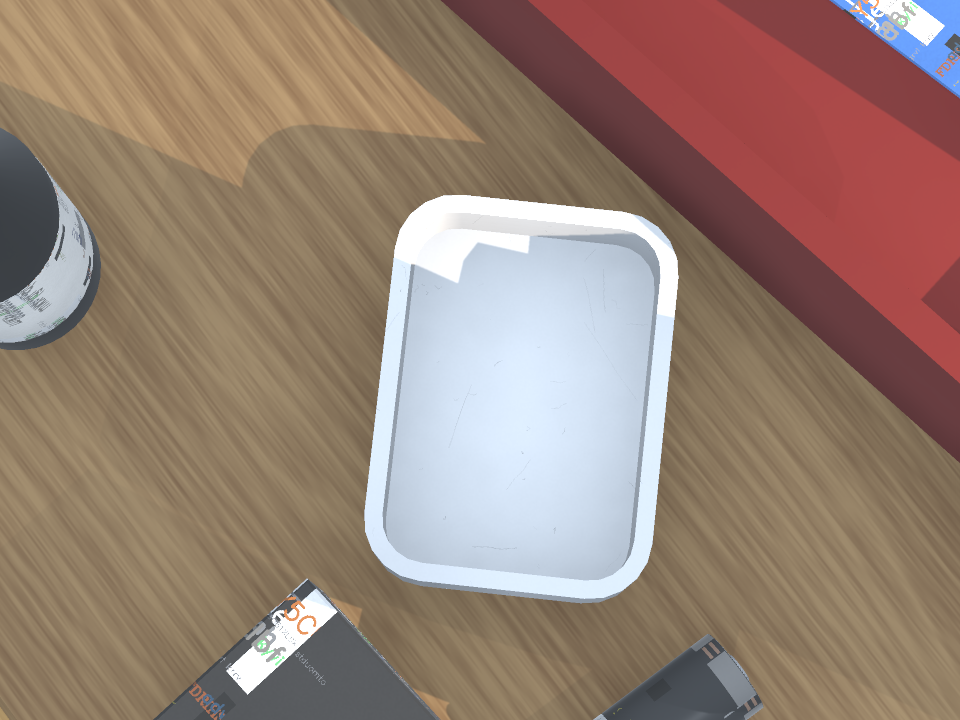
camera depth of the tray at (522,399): 70.9 centimeters
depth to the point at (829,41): 72.5 centimeters
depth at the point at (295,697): 62.5 centimeters
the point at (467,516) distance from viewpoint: 70.4 centimeters
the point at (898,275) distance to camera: 71.5 centimeters
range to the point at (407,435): 70.7 centimeters
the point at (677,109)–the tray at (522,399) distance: 10.8 centimeters
